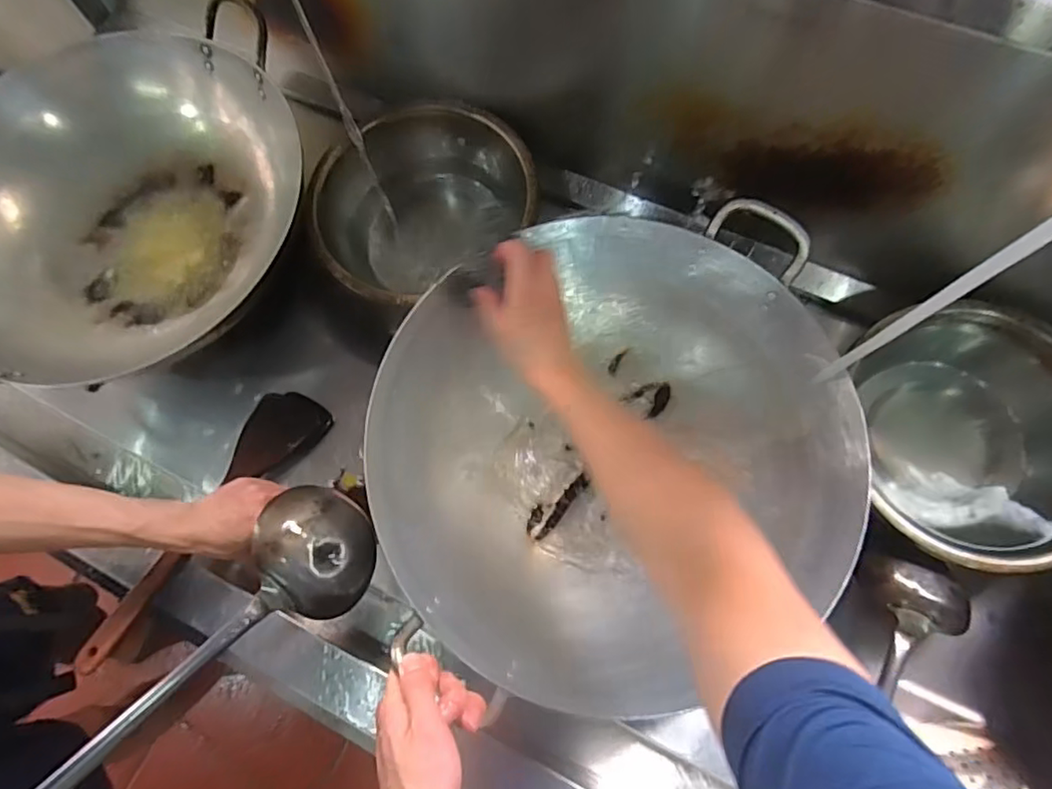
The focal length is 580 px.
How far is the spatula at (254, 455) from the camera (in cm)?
70.6
